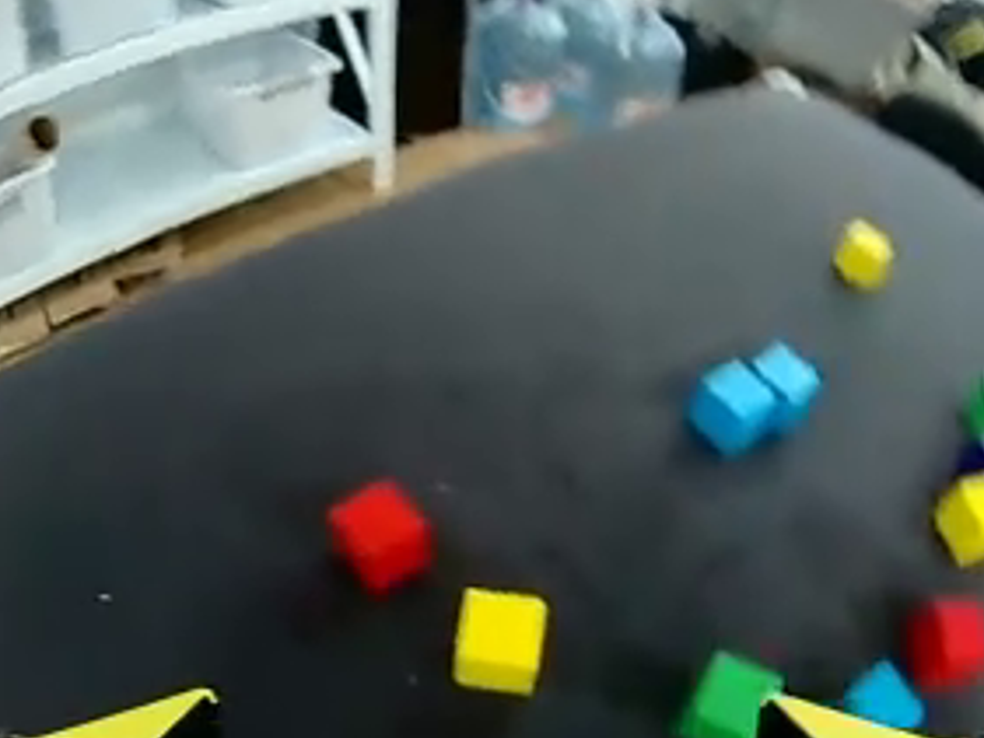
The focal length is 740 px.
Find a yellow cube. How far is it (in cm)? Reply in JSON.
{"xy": [502, 627], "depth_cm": 27.4}
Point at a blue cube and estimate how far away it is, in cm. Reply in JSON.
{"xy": [737, 403], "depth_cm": 35.9}
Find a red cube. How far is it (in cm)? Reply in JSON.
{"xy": [376, 526], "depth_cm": 29.9}
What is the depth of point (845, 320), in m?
0.464
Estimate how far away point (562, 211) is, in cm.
51.6
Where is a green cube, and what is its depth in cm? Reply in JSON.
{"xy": [719, 725], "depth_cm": 25.1}
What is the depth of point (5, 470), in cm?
33.0
